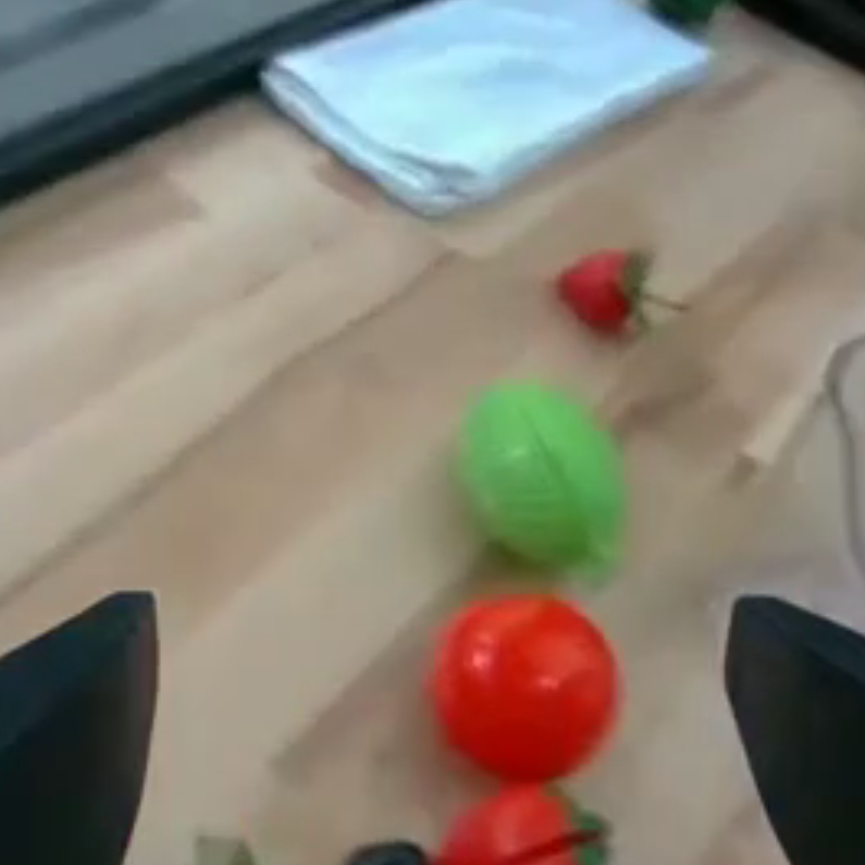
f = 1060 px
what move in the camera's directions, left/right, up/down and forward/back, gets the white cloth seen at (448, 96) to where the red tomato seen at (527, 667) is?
0.1 centimeters right; 22.9 centimeters down; 21.7 centimeters back
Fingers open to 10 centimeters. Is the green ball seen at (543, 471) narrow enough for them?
yep
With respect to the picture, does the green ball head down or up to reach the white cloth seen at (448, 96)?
up
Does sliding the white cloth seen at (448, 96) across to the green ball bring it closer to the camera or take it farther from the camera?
closer
